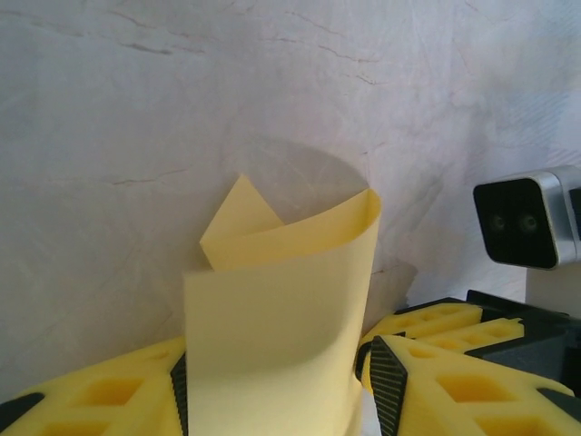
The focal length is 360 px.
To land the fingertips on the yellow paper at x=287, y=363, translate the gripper 0.0 cm to the left, 0.3 cm down and 0.0 cm back.
